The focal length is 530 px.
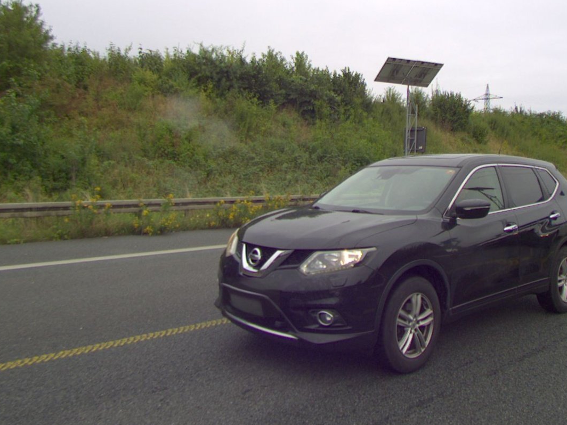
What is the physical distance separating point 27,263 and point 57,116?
1179cm

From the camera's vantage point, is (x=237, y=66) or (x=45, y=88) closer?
(x=45, y=88)

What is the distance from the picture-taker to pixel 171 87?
23770mm

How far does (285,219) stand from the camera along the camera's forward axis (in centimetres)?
451

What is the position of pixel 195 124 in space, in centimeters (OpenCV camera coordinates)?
(-334, -325, 2005)

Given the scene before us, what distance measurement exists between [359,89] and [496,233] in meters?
28.1

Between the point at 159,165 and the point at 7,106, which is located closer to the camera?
the point at 7,106

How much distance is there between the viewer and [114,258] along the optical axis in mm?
8987

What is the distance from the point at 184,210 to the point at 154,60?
41.1ft

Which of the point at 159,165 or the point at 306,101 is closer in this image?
the point at 159,165

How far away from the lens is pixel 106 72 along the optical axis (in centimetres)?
2289

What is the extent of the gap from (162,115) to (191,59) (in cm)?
429

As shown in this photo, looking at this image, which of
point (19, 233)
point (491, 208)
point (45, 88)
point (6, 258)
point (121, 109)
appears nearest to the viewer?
point (491, 208)

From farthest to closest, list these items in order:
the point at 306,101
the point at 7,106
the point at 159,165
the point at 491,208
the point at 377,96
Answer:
the point at 377,96 > the point at 306,101 > the point at 159,165 > the point at 7,106 > the point at 491,208

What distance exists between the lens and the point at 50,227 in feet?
38.3

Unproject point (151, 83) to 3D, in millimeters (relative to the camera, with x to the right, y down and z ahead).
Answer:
(-5787, -5438, 23008)

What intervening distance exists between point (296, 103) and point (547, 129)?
3077 cm

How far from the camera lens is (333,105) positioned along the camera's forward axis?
98.3 feet

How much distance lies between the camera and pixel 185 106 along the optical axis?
22978 millimetres

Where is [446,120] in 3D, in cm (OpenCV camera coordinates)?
(1221, -667, 3908)

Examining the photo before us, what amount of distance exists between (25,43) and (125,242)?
1122cm

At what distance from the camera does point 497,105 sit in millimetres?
48720

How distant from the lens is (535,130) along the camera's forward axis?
47896 millimetres
